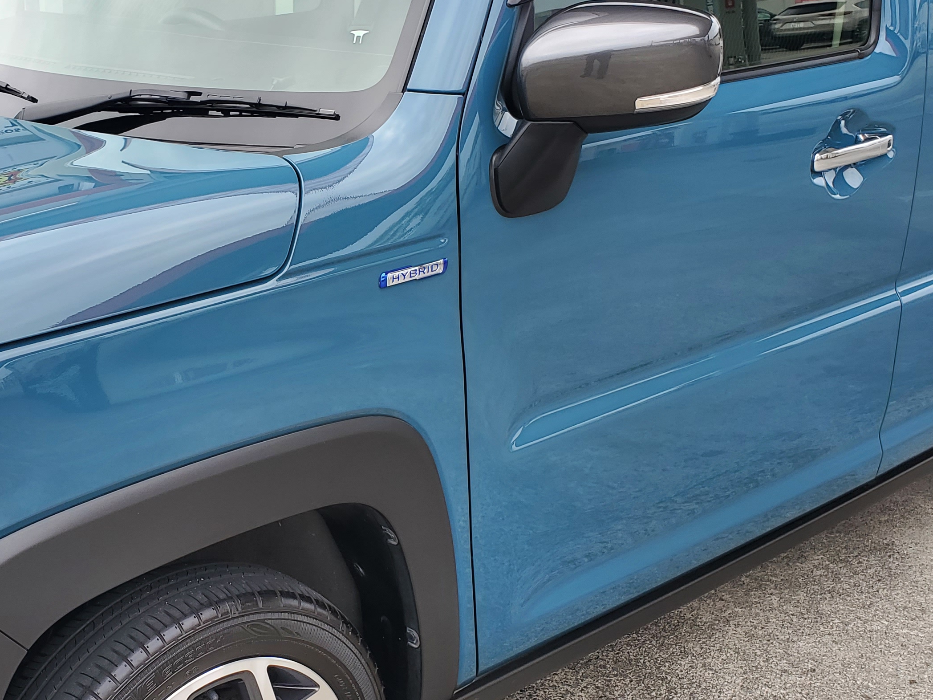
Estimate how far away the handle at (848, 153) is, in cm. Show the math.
Endpoints: (812, 165), (893, 139)
Actual size ≈ 13.7 cm
Size in the image = √((893 − 812)² + (165 − 139)²) = 85 px
Focal length ≈ 1350 px
Distance from the camera = focal length × actual size ÷ size in the image = 1350 × 13.7 ÷ 85 = 217.6 cm
